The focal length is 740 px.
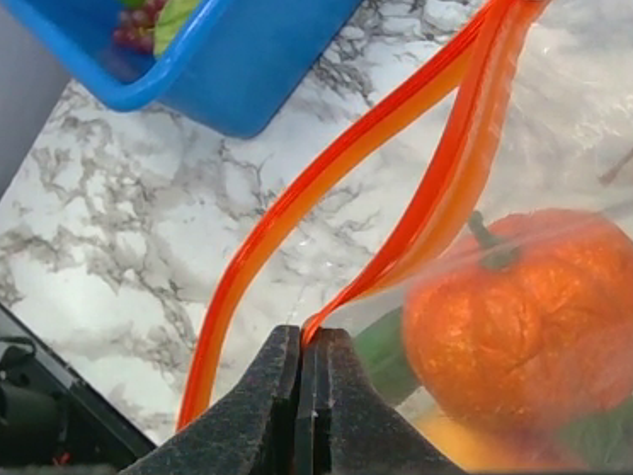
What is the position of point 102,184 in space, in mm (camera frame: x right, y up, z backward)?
(-190, 47, -667)

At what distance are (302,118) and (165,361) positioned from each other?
20.8 centimetres

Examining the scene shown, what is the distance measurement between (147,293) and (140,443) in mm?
116

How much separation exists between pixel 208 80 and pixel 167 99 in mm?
30

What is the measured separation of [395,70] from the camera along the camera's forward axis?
0.527m

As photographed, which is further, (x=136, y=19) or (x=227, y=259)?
(x=136, y=19)

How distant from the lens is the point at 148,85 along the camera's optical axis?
462mm

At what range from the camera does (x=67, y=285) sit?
0.644m

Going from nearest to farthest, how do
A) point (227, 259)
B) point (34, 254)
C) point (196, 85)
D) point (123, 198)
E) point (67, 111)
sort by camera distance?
point (196, 85)
point (227, 259)
point (123, 198)
point (34, 254)
point (67, 111)

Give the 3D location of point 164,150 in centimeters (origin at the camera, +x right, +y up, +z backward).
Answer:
(-12.9, 7.4, -63.5)

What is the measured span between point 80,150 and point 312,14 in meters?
0.286

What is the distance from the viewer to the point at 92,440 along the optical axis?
21.80 inches

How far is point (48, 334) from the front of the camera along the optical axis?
0.634 meters

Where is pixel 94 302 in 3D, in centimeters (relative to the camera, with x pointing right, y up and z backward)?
(-18.3, -5.4, -61.8)

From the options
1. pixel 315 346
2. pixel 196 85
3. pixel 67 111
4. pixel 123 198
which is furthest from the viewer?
pixel 67 111

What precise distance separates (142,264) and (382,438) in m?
0.534

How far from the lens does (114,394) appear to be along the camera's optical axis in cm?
56.8

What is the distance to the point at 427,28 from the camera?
0.524 metres

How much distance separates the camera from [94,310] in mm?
613

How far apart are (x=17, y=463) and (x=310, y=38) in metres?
0.377

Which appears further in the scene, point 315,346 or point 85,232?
point 85,232

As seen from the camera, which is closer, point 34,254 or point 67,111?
point 34,254

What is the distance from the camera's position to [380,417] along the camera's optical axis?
95 mm
